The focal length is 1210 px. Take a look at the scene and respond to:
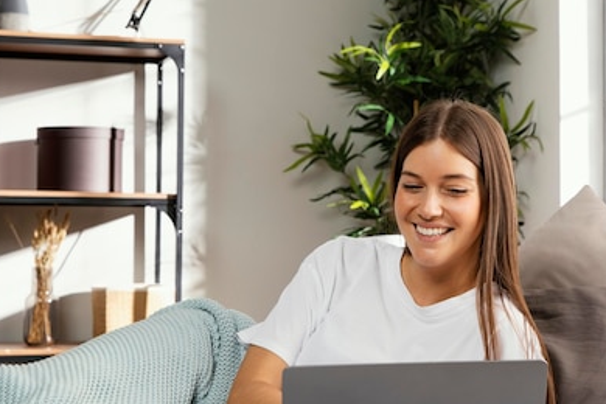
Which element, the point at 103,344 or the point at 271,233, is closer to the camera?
the point at 103,344

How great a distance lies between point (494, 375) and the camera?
4.61ft

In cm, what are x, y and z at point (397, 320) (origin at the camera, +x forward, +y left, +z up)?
(205, -16, -20)

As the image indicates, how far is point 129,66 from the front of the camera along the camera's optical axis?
174 inches

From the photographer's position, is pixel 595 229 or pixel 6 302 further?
pixel 6 302

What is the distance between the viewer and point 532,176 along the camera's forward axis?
4.10 meters

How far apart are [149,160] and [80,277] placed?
19.3 inches

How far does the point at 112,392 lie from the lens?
6.39ft

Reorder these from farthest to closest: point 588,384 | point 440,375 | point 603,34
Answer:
point 603,34
point 588,384
point 440,375

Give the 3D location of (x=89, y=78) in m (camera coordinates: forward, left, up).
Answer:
(4.38, 0.77, 0.44)

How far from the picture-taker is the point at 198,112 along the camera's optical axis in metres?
4.47

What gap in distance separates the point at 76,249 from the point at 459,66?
1517 mm

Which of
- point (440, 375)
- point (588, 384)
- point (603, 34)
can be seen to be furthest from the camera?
point (603, 34)

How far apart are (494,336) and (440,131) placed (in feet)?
1.17

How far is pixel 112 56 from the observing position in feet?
14.1

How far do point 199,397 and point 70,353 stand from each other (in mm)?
232

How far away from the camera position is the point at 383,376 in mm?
1381

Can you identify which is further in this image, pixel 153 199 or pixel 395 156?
pixel 153 199

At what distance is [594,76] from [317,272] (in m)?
2.14

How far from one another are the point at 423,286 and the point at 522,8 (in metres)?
2.32

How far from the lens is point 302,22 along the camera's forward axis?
15.1ft

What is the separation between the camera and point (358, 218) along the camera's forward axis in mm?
4531

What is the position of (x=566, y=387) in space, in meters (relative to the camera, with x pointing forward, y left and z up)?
(2.00, -0.44, -0.31)
